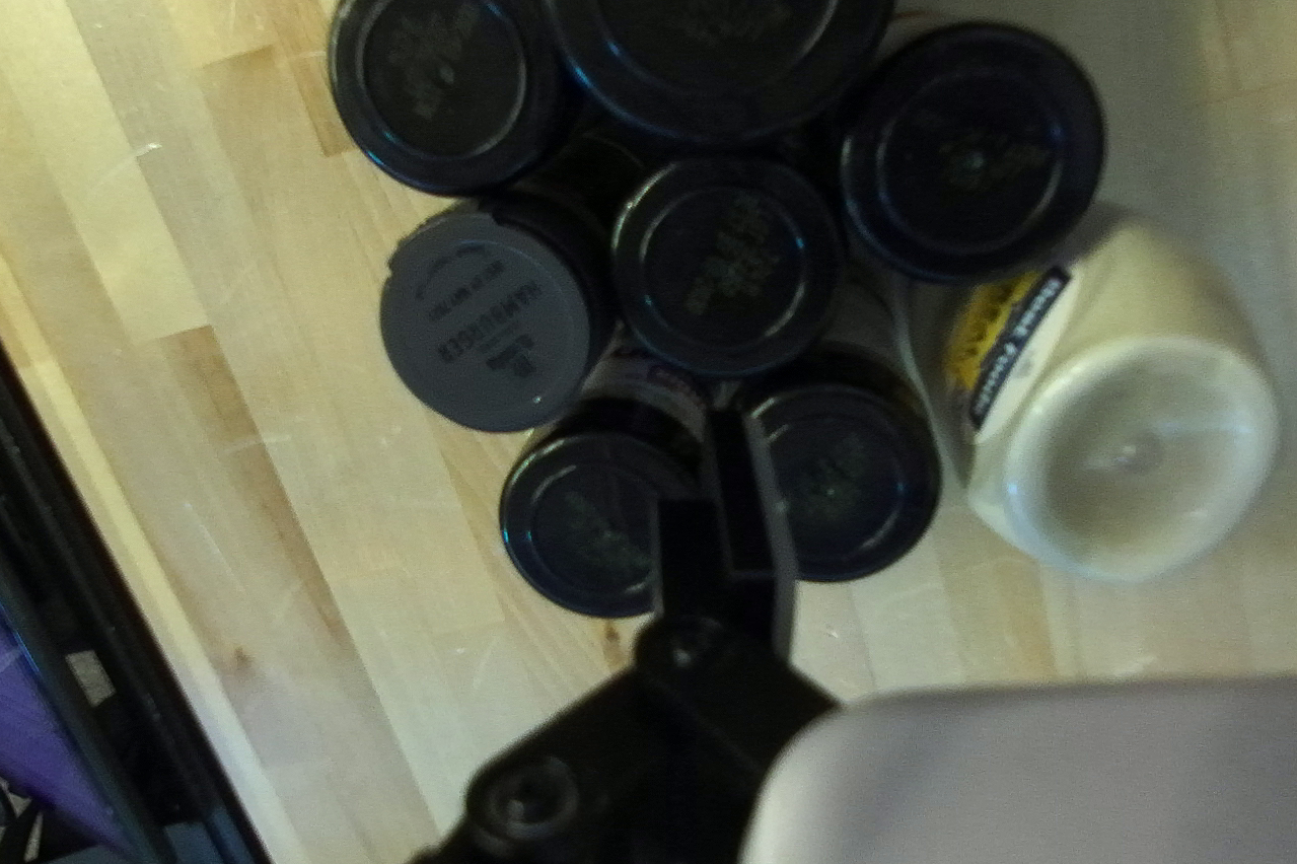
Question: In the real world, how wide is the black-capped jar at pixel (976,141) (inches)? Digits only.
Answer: 1.7

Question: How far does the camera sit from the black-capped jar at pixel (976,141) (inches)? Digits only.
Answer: 7.1

